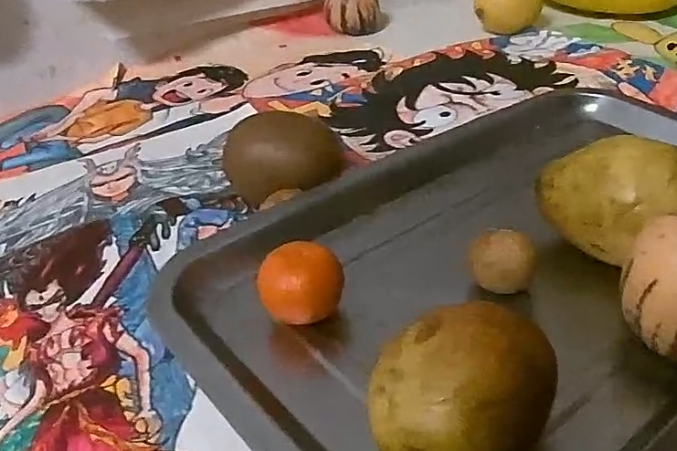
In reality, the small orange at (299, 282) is 3.3 cm wide.
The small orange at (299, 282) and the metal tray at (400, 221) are 8.4 cm apart.
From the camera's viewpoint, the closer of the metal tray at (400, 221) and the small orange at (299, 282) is the small orange.
